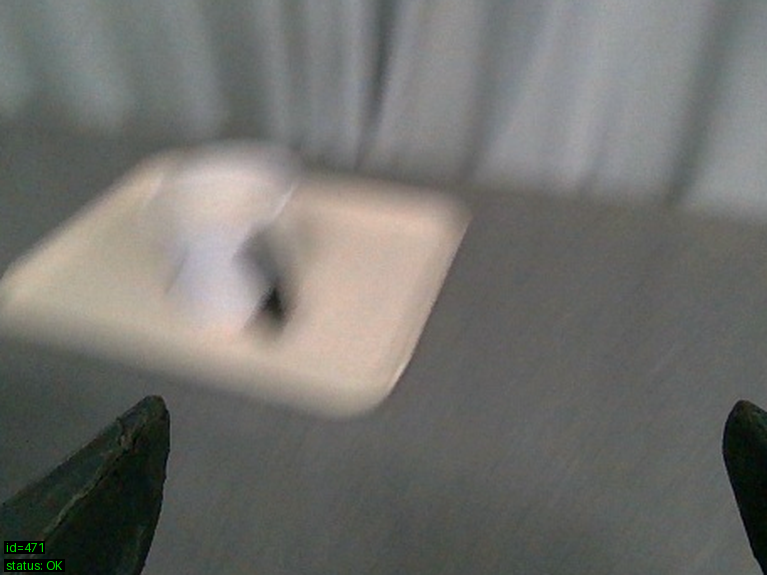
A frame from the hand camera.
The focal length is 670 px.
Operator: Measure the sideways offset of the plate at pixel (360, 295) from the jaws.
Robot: left by 2.9 cm
